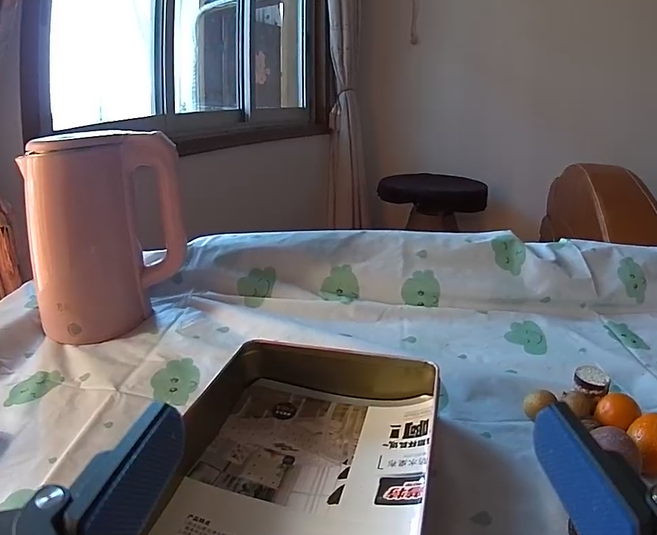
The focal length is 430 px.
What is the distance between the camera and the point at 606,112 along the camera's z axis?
198.0cm

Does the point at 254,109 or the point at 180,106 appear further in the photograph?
the point at 254,109

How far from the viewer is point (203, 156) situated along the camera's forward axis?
5.054ft

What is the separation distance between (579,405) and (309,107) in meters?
2.306

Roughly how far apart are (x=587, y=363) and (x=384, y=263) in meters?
0.252

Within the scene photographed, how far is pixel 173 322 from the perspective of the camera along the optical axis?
443 mm

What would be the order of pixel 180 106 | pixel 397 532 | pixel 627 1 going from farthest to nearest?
pixel 627 1 > pixel 180 106 > pixel 397 532

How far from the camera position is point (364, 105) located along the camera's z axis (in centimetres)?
257.8

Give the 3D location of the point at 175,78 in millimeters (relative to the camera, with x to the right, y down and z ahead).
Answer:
(-580, -706, 1402)

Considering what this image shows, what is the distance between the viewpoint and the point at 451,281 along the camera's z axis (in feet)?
1.545

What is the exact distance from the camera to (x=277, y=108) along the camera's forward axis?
2.080 metres

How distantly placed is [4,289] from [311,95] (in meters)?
1.937

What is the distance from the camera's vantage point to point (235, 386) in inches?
12.11

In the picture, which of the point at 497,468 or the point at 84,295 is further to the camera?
the point at 84,295

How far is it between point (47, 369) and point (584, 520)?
44.0cm

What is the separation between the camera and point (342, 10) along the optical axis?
2060mm

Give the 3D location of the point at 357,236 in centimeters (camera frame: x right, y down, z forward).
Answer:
(3.6, -3.8, 51.9)

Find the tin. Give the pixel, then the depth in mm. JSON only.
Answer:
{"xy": [300, 477], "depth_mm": 245}
